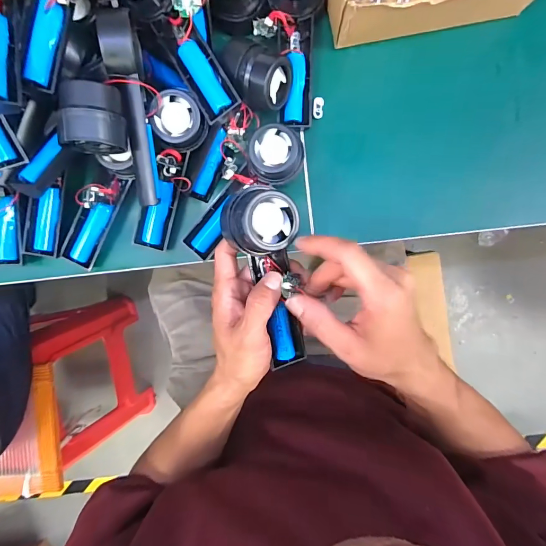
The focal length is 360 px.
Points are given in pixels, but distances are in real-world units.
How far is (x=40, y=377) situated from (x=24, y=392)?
1.24 inches

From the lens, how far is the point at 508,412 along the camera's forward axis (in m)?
1.109

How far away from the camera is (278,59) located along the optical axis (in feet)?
1.087

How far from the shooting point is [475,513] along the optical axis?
0.239m

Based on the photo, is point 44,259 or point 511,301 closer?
point 44,259

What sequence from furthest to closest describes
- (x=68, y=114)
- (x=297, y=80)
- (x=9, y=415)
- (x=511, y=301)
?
(x=511, y=301)
(x=9, y=415)
(x=297, y=80)
(x=68, y=114)

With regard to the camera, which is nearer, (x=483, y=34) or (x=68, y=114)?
(x=68, y=114)

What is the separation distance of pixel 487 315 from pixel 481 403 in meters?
0.849

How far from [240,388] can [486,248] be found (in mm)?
1002

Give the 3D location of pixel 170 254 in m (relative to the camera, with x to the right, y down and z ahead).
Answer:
(-0.114, -0.021, 0.406)

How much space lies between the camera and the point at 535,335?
1.063m

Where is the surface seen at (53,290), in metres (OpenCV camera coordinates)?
(-0.661, 0.052, 1.092)

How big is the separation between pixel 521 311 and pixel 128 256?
1.115m

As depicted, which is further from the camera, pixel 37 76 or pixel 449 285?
pixel 449 285

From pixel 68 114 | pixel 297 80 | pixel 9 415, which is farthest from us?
pixel 9 415

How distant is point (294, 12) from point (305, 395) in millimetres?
424

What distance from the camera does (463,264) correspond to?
1.074m

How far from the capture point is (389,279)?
258 millimetres

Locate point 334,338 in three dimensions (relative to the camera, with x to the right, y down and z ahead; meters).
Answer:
(0.047, 0.050, 0.275)

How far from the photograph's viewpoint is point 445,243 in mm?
1071

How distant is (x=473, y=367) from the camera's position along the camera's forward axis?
43.09 inches

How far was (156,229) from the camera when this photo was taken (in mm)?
386

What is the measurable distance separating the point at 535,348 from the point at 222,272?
1130 mm
